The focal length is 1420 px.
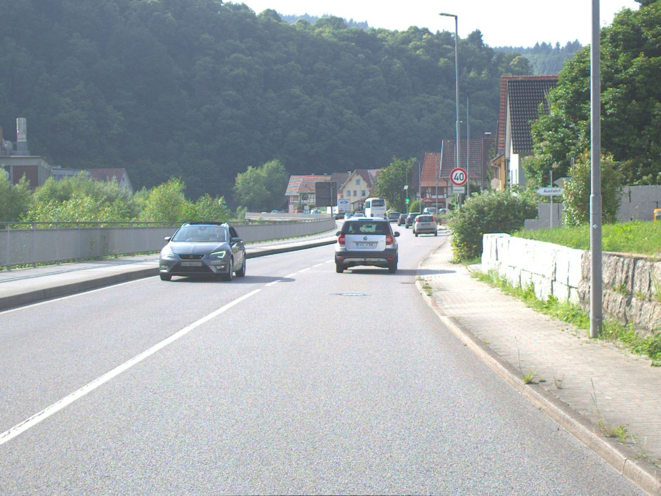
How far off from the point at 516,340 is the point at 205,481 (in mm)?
9260

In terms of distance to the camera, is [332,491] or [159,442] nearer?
[332,491]

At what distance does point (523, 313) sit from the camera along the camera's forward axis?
22.5 m

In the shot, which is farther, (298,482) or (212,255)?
(212,255)

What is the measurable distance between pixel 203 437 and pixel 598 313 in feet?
32.8

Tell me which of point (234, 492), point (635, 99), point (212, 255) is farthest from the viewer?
point (635, 99)

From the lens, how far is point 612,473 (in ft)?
28.6

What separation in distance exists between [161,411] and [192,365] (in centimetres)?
343

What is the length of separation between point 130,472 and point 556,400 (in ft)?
13.7

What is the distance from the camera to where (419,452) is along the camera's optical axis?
31.5ft

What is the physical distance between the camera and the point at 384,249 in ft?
131

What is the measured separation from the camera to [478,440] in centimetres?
1004

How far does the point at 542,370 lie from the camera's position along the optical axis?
1381 cm

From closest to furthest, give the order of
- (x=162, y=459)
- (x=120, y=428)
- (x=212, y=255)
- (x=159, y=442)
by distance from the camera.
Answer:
(x=162, y=459) → (x=159, y=442) → (x=120, y=428) → (x=212, y=255)

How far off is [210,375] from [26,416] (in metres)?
3.21

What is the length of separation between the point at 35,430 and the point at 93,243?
32.7 m

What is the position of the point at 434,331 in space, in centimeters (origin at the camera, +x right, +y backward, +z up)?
(147, -2005, -117)

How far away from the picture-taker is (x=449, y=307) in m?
25.0

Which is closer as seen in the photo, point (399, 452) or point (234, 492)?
point (234, 492)

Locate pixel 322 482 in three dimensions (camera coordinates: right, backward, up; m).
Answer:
(-0.05, -8.45, -1.39)

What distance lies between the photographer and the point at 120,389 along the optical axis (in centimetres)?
1274

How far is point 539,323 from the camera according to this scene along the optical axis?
19.8 meters

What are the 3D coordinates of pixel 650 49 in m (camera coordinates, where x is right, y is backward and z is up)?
(10.68, -47.27, 6.57)
